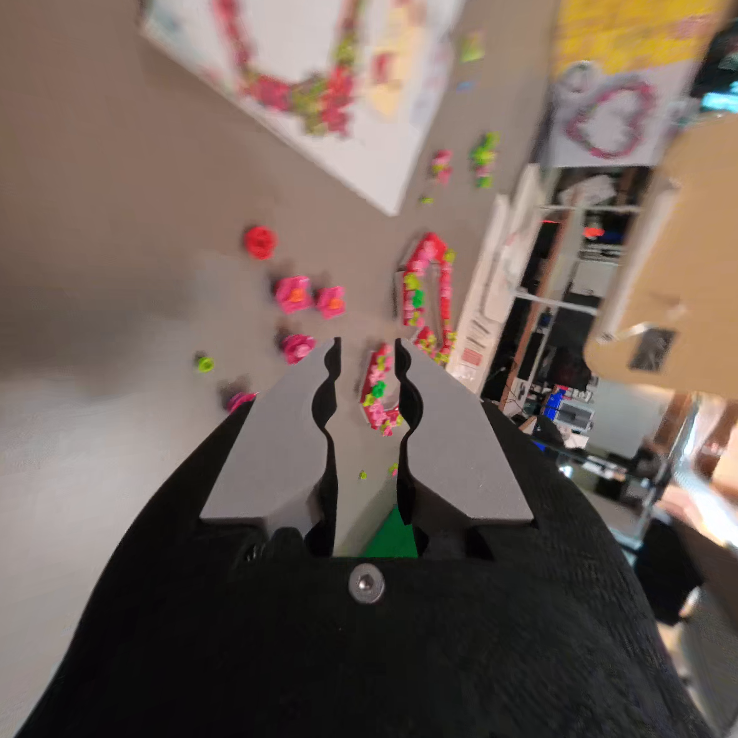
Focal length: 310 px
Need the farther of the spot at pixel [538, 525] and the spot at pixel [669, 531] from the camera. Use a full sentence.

Of the two, the spot at pixel [538, 525] and the spot at pixel [669, 531], the farther is the spot at pixel [669, 531].

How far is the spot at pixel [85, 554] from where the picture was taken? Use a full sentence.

Along the camera's viewing axis, the spot at pixel [85, 554] is 14 centimetres out.

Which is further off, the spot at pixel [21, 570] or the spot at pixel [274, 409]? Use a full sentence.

Given the spot at pixel [21, 570] and the spot at pixel [274, 409], the farther one from the lens is the spot at pixel [21, 570].

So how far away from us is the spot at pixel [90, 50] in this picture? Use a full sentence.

The estimated depth of the spot at pixel [90, 50] from the camera is 10 centimetres.

